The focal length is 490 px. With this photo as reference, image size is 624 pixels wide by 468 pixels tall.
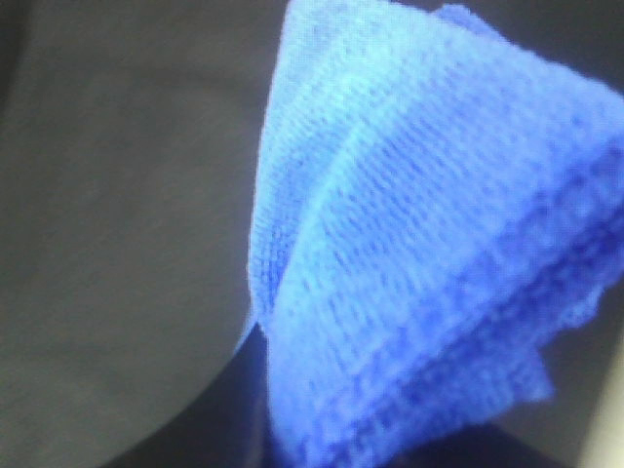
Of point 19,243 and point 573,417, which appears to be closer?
point 573,417

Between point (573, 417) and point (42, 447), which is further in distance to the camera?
point (42, 447)

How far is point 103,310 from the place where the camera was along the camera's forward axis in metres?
0.436

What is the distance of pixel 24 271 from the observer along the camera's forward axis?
0.468 metres

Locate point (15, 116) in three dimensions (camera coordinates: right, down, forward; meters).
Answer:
(-0.298, -0.101, 0.495)

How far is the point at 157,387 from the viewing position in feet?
1.350

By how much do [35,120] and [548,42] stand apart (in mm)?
466

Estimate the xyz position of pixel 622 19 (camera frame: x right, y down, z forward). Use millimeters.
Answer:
(221, -141, 350)

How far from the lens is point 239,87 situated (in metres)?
0.430

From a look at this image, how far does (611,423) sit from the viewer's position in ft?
1.043

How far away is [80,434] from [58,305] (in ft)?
0.375

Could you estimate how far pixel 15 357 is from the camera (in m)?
0.457

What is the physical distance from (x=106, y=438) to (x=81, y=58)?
0.353 m

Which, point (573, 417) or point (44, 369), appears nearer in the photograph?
point (573, 417)

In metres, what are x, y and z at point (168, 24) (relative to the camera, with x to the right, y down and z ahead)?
(-0.135, -0.180, 0.459)

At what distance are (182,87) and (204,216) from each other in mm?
123

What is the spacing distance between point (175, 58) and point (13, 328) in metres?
0.294

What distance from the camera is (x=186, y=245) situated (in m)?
0.423

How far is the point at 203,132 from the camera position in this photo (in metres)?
0.434

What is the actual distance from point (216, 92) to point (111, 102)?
10.9 centimetres

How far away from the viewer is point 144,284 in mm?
429
